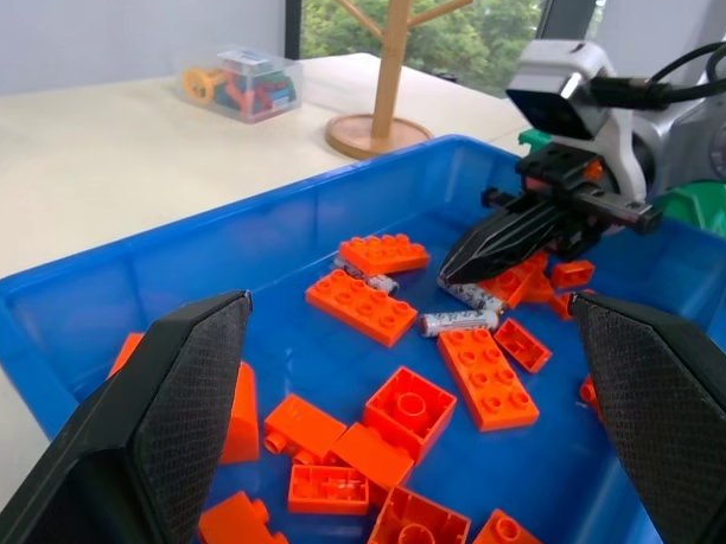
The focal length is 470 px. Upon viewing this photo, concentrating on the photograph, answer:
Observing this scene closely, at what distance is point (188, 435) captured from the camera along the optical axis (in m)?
0.070

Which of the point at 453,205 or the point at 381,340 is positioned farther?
the point at 453,205

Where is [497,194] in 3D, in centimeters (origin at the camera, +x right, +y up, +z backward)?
(8.5, 4.9, -29.4)

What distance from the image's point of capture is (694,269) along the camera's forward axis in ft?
1.005

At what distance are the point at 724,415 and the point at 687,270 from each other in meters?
0.304

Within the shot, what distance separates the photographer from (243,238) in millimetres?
264

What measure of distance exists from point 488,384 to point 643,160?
0.155 metres

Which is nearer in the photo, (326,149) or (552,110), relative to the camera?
(552,110)

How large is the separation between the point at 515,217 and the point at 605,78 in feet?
0.251

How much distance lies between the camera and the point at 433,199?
397 millimetres

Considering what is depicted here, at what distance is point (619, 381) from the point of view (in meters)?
0.083

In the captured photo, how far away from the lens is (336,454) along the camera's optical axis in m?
0.193

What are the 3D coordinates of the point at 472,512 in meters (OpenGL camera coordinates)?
(0.046, -0.100, -0.192)

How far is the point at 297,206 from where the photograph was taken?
285 millimetres

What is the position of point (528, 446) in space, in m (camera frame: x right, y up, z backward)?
(0.079, -0.083, -0.219)

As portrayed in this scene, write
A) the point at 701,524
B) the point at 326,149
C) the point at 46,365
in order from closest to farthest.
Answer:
the point at 701,524 < the point at 46,365 < the point at 326,149

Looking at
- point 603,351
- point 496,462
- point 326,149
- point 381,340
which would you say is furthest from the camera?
point 326,149

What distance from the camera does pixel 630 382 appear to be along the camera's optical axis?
80mm

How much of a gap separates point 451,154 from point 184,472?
0.361 m

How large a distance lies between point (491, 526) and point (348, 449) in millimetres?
63

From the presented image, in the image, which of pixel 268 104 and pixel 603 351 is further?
pixel 268 104

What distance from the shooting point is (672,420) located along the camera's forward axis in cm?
6.8

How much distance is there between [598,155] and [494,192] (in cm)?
7.0
